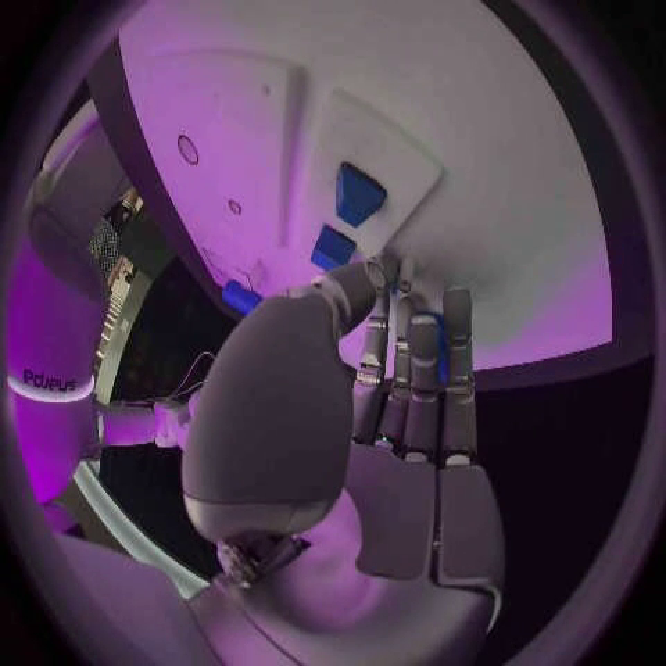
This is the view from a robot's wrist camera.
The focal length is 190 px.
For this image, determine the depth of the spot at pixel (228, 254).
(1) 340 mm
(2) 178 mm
2
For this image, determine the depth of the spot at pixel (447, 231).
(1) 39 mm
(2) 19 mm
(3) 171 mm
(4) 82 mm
4
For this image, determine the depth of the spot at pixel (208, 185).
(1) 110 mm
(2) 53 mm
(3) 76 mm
1
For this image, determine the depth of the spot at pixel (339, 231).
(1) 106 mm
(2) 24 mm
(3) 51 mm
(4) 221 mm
1
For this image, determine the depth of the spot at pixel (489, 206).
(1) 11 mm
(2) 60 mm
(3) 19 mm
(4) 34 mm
2
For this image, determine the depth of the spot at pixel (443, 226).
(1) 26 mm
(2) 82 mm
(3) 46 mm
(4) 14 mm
2
